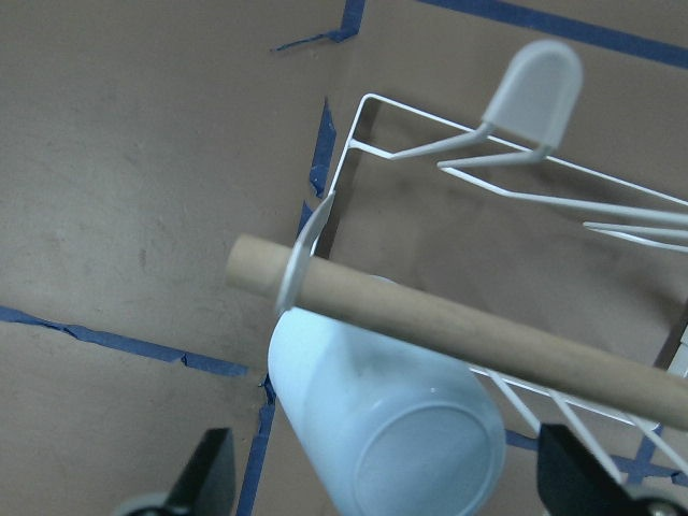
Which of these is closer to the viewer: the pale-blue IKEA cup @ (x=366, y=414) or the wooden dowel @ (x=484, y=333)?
wooden dowel
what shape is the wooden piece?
It's a long, straight cylinder.
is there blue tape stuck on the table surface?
Yes, there are several strips of blue tape on it.
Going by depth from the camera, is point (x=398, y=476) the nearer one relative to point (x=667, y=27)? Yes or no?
Yes
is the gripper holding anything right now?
No, nothing is gripped between the dark fingers at the bottom edge.
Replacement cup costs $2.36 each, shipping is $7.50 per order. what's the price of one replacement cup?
One replacement cup costs $2.36.
